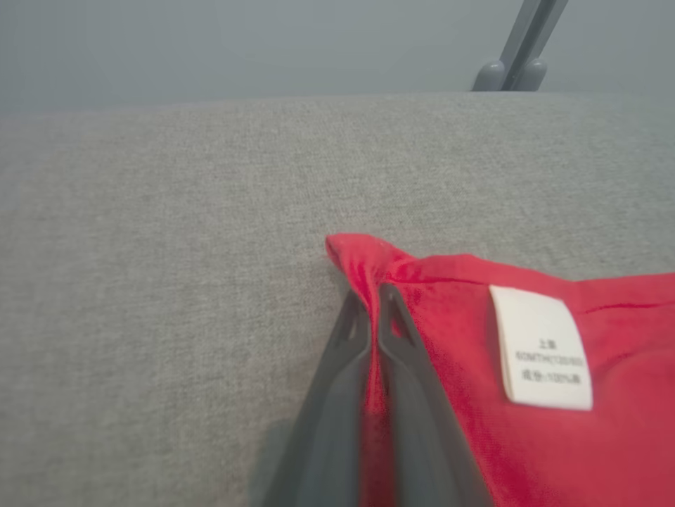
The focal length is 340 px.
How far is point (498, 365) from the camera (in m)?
0.097
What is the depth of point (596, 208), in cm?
16.2
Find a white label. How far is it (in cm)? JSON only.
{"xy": [541, 346], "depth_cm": 9.8}
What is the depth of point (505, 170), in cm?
16.7
